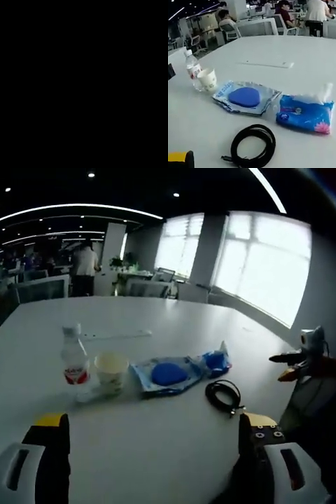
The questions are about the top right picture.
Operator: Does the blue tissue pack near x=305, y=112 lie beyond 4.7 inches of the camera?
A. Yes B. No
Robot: A
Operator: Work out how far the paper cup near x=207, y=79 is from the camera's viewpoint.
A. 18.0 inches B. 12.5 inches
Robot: A
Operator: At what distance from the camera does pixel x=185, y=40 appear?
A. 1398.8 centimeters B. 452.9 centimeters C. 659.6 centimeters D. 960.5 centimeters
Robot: B
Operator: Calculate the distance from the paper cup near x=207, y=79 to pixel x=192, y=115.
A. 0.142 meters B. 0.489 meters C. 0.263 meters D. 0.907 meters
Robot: A
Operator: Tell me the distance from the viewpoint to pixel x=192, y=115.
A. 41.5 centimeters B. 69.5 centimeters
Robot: A
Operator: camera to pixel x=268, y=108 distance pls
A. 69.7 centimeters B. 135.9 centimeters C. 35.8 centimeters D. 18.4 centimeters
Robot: C
